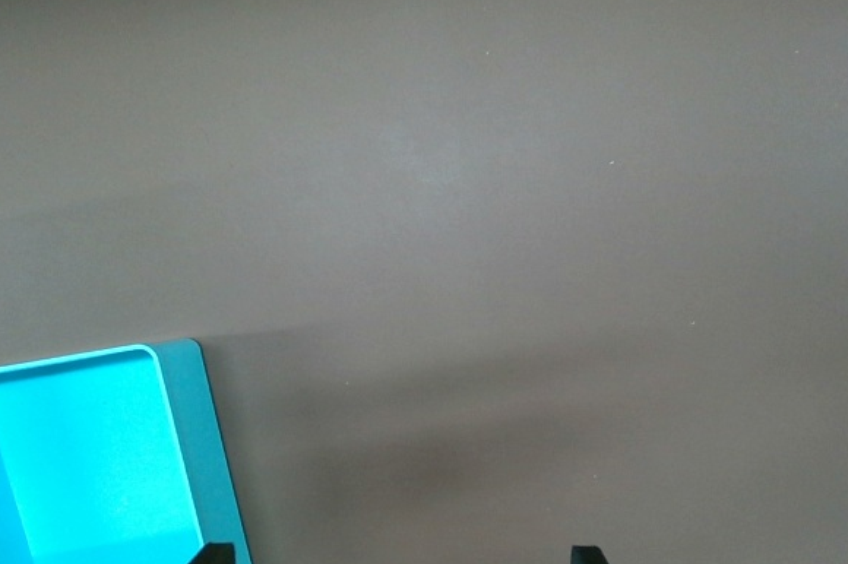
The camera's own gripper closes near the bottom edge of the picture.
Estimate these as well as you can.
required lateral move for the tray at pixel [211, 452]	left
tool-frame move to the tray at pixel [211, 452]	left 207 mm / down 75 mm / forward 361 mm
